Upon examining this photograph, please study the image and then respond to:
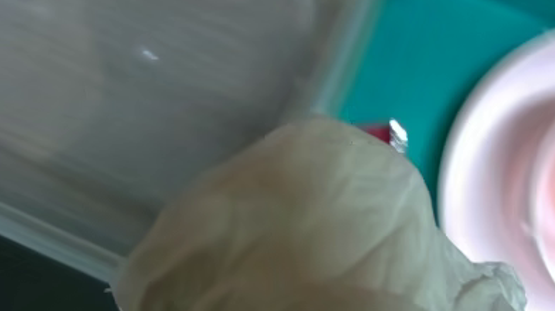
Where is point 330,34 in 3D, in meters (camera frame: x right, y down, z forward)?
(0.029, -0.065, 0.253)

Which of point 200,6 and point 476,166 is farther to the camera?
point 200,6

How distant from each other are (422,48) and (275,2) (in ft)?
0.279

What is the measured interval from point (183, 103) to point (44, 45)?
0.279 ft

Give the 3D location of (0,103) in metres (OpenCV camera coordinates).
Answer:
(-0.154, -0.029, 0.251)

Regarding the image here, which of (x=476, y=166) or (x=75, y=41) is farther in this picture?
(x=75, y=41)

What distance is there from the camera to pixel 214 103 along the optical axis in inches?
9.93

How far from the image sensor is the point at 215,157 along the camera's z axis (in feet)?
0.812

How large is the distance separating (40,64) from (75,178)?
0.221ft

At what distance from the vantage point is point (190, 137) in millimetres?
250

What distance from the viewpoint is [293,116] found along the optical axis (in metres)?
0.247

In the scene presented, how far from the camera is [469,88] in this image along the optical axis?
254mm

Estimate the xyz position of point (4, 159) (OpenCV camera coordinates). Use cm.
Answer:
(-15.0, 0.2, 24.8)

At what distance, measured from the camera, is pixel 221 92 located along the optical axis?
25.3cm

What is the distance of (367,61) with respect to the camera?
25.5 centimetres

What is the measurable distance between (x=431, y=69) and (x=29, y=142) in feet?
0.736

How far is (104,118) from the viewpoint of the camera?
252 millimetres

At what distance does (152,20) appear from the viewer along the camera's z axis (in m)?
0.258

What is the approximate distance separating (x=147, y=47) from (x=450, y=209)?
18.1 cm

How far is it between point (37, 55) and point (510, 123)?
0.256m
